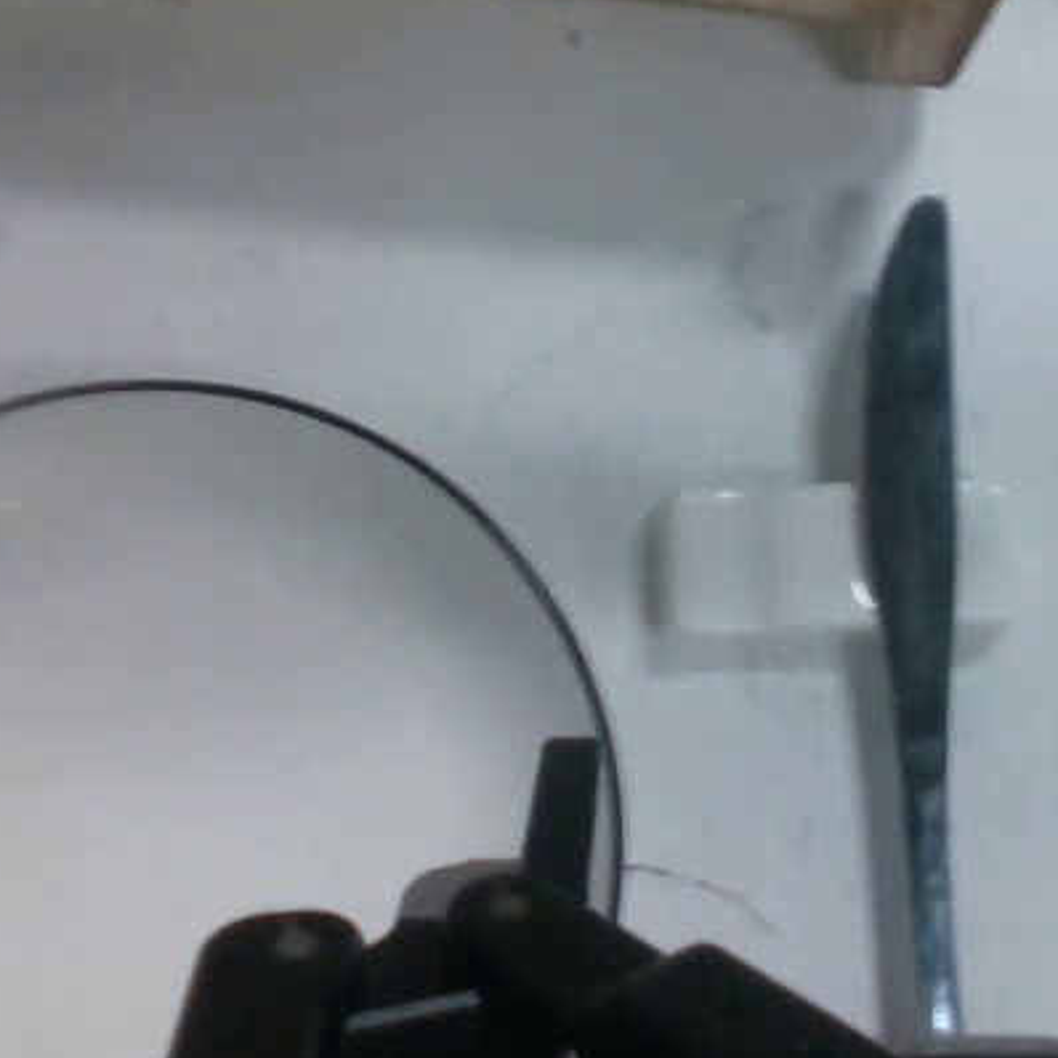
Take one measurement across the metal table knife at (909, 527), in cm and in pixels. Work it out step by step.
Real size ≈ 13.9 cm
Edges: (906, 216), (913, 913)
Apparent size = sqrt((913 - 906)^2 + (913 - 216)^2) = 697 px
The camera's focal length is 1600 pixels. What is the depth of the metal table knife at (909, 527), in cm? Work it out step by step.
Distance from the camera = focal length * real size / apparent size = 1600 * 13.9 / 697 = 31.9 cm
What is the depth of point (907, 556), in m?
0.318
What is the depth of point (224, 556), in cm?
32.8
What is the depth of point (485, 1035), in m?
0.120
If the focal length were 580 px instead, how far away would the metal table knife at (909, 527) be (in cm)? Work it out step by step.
Distance from the camera = focal length * real size / apparent size = 580 * 13.9 / 697 = 11.6 cm
